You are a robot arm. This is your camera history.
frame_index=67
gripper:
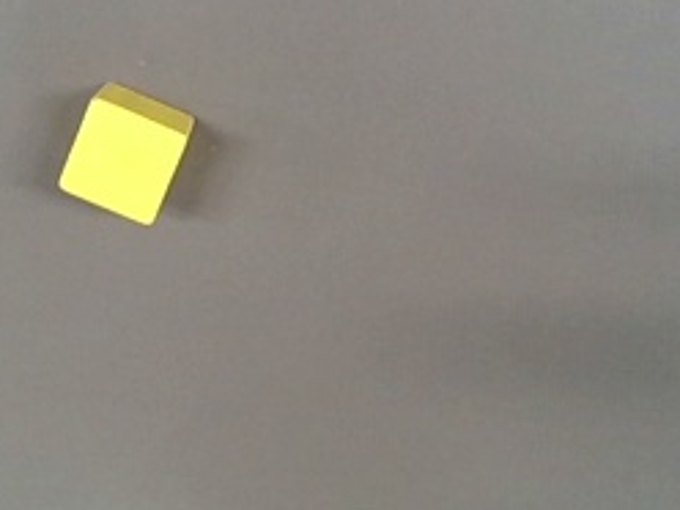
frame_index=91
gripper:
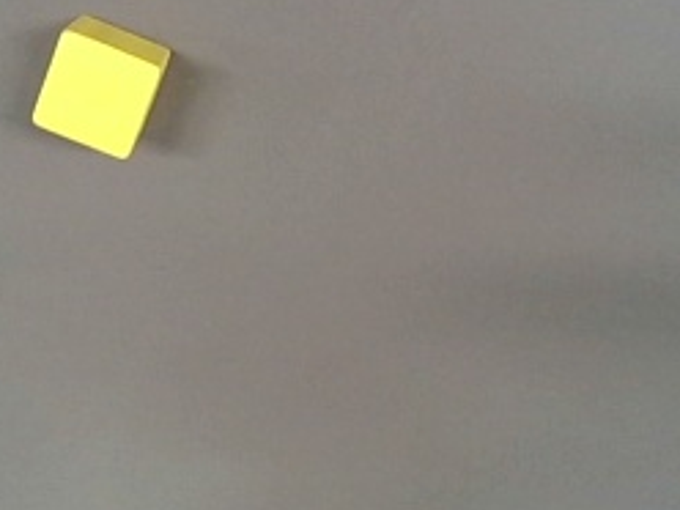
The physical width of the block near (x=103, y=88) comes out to two inches.
